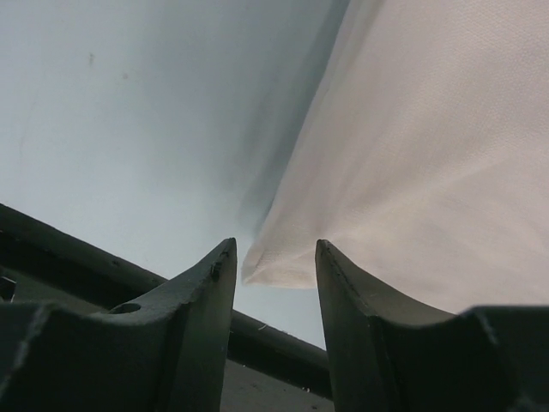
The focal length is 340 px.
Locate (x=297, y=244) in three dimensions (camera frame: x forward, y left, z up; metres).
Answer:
(0.189, -0.011, -0.020)

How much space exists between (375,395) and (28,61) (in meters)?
0.181

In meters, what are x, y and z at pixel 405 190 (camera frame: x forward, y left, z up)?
(0.173, -0.066, 0.009)

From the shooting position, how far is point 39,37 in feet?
0.458

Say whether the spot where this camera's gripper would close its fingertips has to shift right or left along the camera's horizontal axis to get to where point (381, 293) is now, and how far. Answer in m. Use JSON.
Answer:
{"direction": "right", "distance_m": 0.028}

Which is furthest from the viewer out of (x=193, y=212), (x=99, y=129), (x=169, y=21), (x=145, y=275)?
(x=145, y=275)

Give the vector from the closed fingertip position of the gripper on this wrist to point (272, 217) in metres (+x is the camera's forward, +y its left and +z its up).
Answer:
(0.032, 0.002, 0.012)

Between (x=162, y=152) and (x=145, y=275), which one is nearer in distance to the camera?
(x=162, y=152)

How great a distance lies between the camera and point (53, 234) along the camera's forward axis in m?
0.191

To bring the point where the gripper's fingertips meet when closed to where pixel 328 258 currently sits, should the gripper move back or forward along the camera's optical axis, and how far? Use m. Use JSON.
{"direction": "back", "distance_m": 0.032}

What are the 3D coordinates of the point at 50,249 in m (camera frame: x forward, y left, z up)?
(0.199, 0.137, -0.025)

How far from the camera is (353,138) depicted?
0.160m

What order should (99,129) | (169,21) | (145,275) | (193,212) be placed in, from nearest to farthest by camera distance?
(169,21) < (99,129) < (193,212) < (145,275)

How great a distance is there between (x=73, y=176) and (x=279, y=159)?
0.106 m

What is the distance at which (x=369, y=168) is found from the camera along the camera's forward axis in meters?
0.167

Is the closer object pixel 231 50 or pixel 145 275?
pixel 231 50

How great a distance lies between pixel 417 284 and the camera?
20.5 cm

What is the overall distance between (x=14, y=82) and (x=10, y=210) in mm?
73

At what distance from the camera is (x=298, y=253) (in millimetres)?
192

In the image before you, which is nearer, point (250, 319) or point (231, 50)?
point (231, 50)

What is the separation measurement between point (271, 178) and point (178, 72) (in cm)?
6.5

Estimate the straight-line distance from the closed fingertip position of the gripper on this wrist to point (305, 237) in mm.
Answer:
41

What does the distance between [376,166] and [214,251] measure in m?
0.091

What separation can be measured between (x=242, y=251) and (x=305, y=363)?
109mm

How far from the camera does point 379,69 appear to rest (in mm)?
146

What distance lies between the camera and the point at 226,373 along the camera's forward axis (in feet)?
0.797

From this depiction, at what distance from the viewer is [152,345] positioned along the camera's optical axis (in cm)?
5.2
